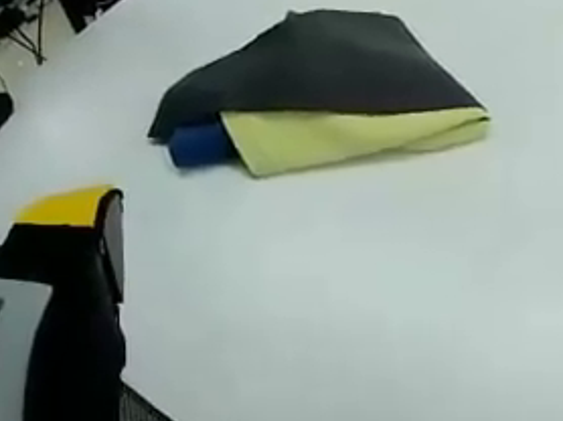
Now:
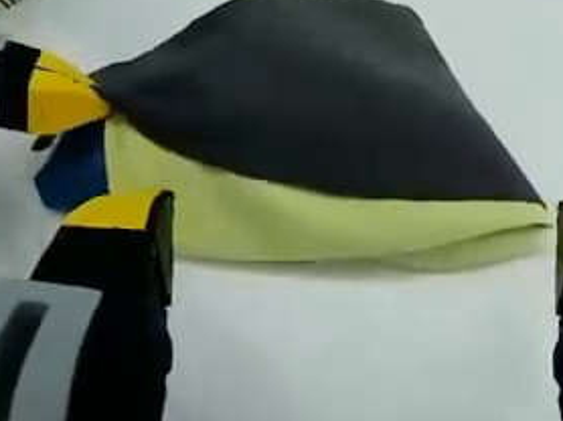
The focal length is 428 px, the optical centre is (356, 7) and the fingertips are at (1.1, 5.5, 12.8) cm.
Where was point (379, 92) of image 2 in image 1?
[385, 62]
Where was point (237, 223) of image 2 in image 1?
[323, 142]
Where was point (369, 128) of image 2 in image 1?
[384, 80]
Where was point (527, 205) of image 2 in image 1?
[475, 109]
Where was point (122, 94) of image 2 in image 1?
[234, 84]
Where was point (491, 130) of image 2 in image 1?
[450, 75]
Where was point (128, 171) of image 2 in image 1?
[245, 129]
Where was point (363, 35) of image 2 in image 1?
[372, 34]
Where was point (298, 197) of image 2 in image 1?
[353, 121]
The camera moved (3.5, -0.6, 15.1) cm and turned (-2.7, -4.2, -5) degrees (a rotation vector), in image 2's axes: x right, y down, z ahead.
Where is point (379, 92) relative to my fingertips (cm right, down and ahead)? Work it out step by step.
In image 1: (385, 62)
Lens distortion: small
With the camera's turn undone = (385, 62) rotated by (2.7, 4.2, 5) degrees = (412, 46)
Parallax in y = 46 - 92 = -46 px
Pixels from centre = 46 - 7 = 39 px
Depth = (focal length * move down - pixels from centre * move ahead) / parallax = (428 * (-0.6) - 39 * 15.1) / (-46) = (-256.8 - 588.9) / (-46) = -845.7 / (-46) = 18.4 cm
Right of the camera = (x - centre x) * depth / focal length = (379 - 356) * 18.4 / 428 = 1.0 cm
Down from the camera = (y - centre y) * depth / focal length = (92 - 7) * 18.4 / 428 = 3.7 cm
From the fingertips = (right, down, depth) - fingertips = (1.0, 3.7, 18.4) - (1.1, 5.5, 12.8) = (-0.1, -1.8, 5.6) cm
If I closed now, would that point be between the fingertips? no
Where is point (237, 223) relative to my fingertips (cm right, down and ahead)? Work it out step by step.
In image 1: (323, 142)
Lens distortion: too large to triangulate
Depth: about 15.0 cm
Right of the camera: about -4.7 cm
Down from the camera: about 8.6 cm
From the fingertips = (right, down, depth) - fingertips = (-4.7, 8.6, 15.0) - (1.1, 5.5, 12.8) = (-5.8, 3.1, 2.2) cm
If I closed now, would that point be between the fingertips? no
